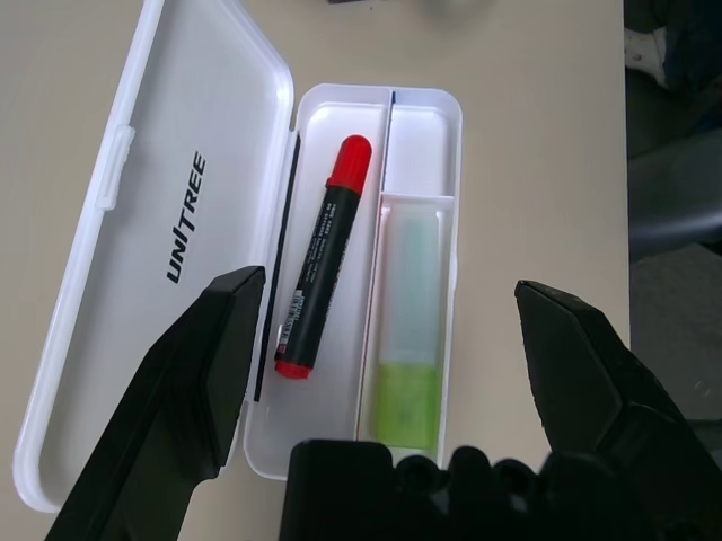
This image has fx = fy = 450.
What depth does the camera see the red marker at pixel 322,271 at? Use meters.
Estimated at 0.208 m.
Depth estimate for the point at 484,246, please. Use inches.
Maybe 8.6 in.
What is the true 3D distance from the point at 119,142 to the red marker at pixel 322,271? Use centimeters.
About 9.8 cm, straight-line.
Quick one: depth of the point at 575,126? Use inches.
Looks like 9.1 in.
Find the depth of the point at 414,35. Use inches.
It's 10.1 in away.
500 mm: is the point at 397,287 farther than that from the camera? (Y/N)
N
